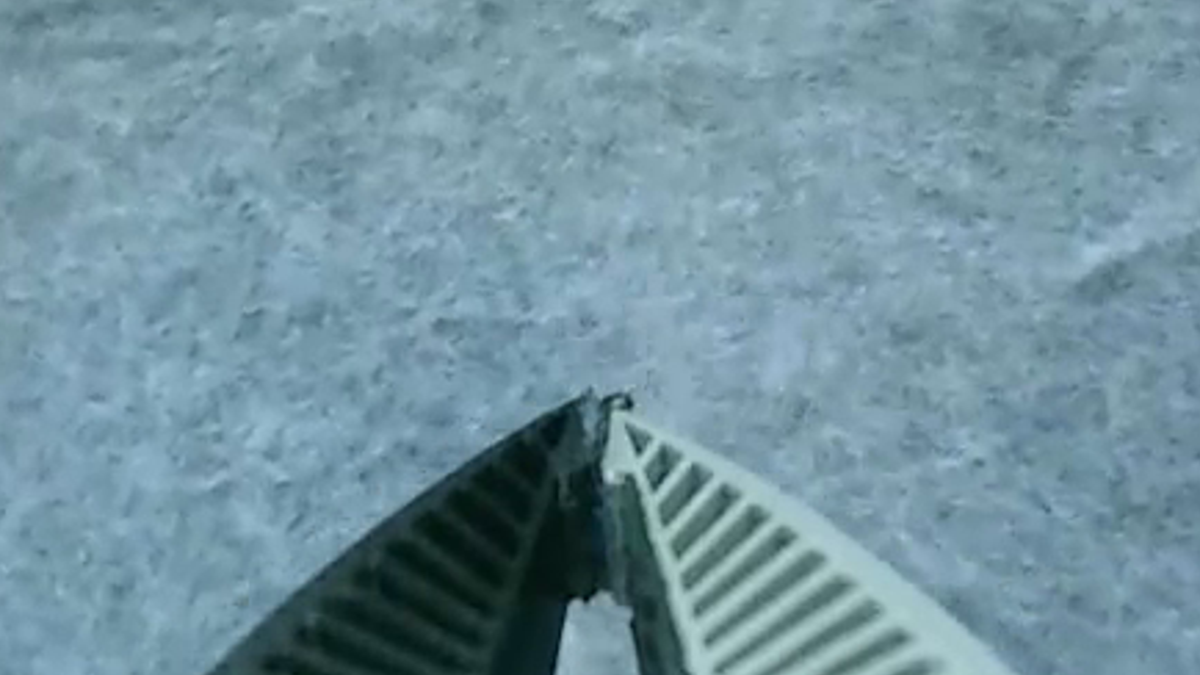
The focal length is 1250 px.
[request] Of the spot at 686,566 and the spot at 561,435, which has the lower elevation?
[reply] The spot at 561,435 is lower.
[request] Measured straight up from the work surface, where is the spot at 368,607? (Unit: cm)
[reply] It's 6.2 centimetres up.
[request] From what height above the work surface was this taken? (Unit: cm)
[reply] The camera is at 15.5 centimetres.
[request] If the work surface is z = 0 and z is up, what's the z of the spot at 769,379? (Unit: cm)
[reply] It's 0.0 centimetres up.
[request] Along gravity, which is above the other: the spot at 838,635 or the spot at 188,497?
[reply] The spot at 838,635 is higher.
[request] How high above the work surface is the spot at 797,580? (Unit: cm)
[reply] It's 5.3 centimetres up.
